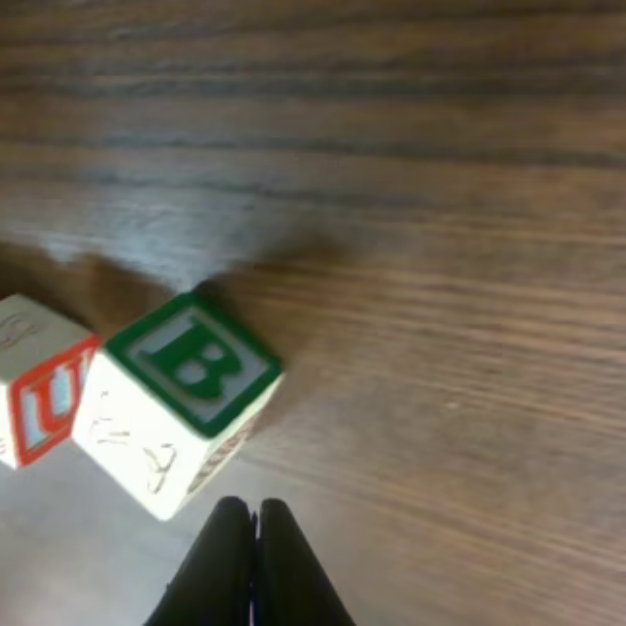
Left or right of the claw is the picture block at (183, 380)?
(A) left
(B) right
(A)

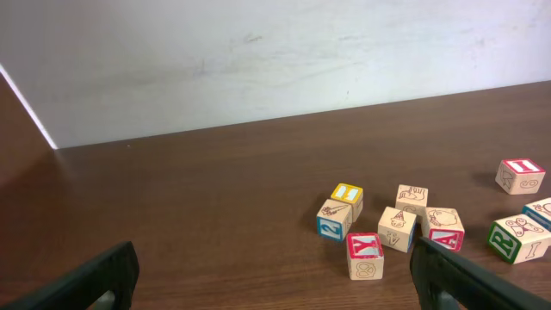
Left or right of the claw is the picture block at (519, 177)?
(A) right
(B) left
(A)

